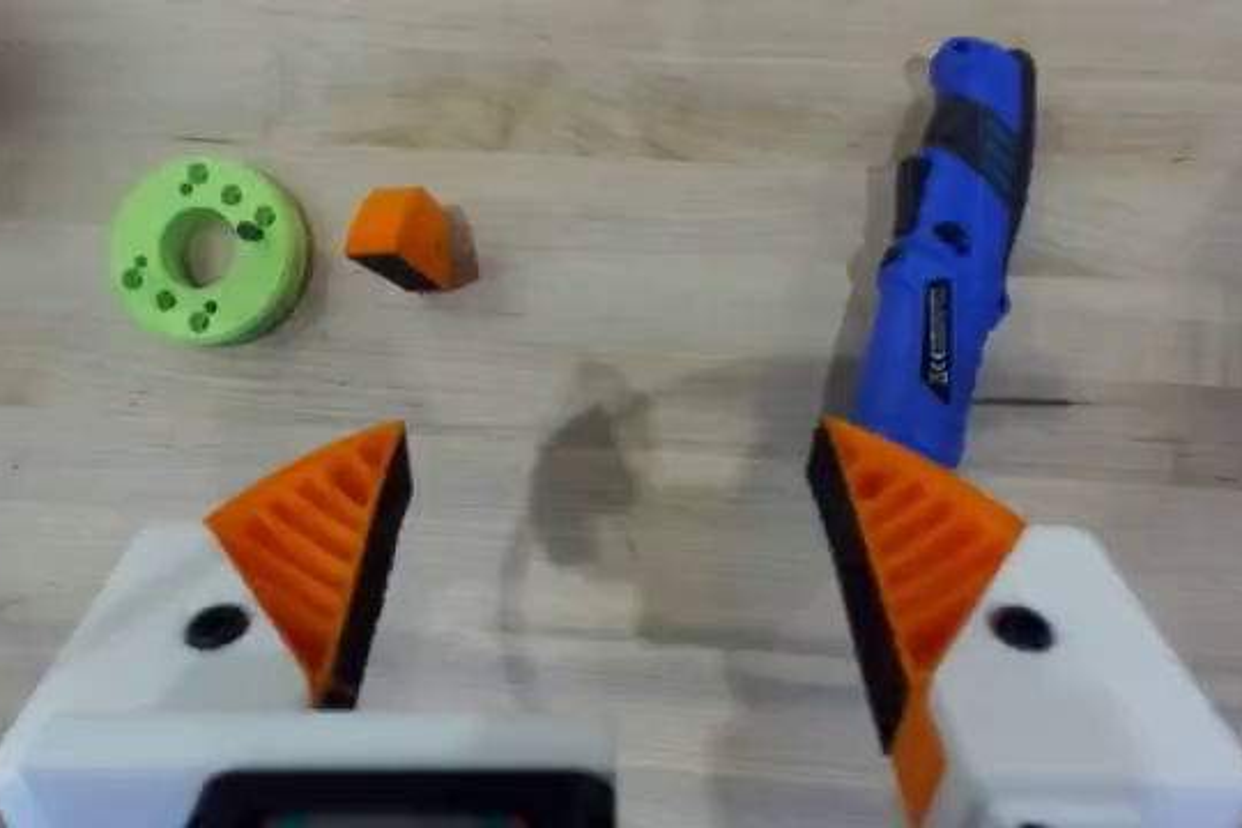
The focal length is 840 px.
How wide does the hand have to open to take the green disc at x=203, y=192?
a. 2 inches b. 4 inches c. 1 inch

b

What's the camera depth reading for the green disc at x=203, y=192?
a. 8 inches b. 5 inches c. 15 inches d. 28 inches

c

